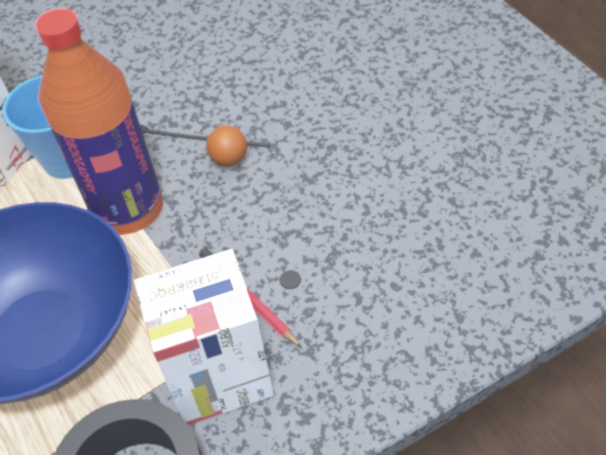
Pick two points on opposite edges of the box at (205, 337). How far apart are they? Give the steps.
True span ≈ 7.1 cm
Edges: (153, 355), (257, 320)
Apparent span = √((257 − 153)² + (355 − 320)²) = 110 px
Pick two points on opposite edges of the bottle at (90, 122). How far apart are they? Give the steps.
True span ≈ 6.7 cm
Edges: (56, 138), (133, 103)
Apparent span = √((133 − 56)² + (138 − 103)²) = 85 px
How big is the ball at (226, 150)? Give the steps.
True span ≈ 3.9 cm
Edges: (226, 125), (226, 166)
Apparent span = 166 − 125 = 41 px
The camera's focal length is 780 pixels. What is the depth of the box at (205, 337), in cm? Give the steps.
Distance from the camera = focal length × true span / apparent span = 780 × 7.1 / 110 = 50.3 cm
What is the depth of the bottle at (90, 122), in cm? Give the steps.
Distance from the camera = focal length × true span / apparent span = 780 × 6.7 / 85 = 61.5 cm
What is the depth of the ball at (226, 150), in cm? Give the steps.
Distance from the camera = focal length × true span / apparent span = 780 × 3.9 / 41 = 74.2 cm
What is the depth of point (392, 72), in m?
0.840
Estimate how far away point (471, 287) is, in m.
0.670
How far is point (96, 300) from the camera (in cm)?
67.4
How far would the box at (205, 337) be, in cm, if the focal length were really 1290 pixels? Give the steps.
Distance from the camera = focal length × true span / apparent span = 1290 × 7.1 / 110 = 83.3 cm
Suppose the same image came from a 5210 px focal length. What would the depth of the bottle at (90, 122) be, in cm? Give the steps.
Distance from the camera = focal length × true span / apparent span = 5210 × 6.7 / 85 = 410.7 cm
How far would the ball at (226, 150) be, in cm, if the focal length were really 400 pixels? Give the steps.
Distance from the camera = focal length × true span / apparent span = 400 × 3.9 / 41 = 38.0 cm
